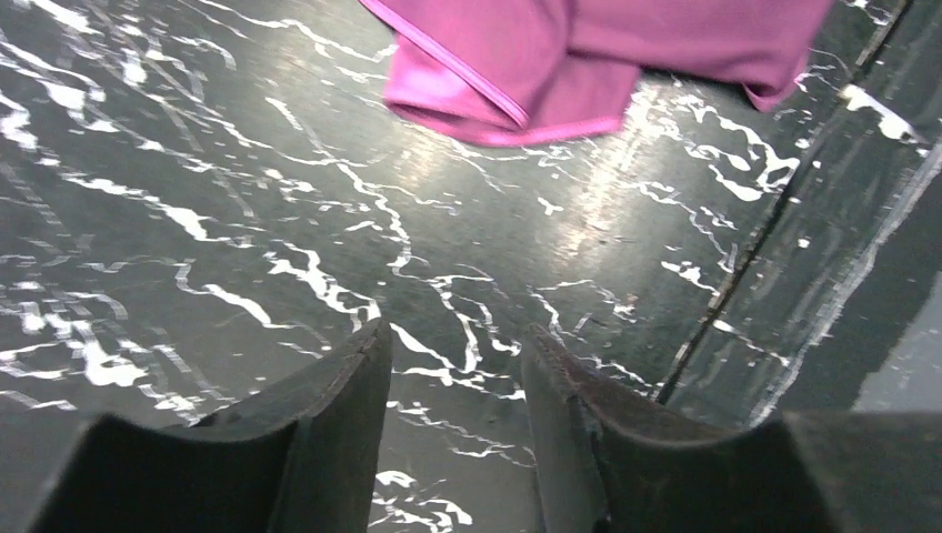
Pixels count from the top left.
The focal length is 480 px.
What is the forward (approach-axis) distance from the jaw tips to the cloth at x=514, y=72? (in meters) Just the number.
0.206

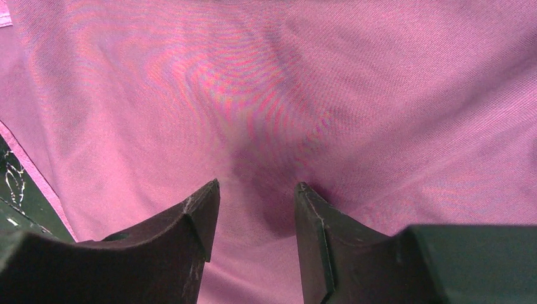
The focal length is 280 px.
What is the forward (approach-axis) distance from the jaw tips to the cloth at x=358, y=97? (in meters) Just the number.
0.024

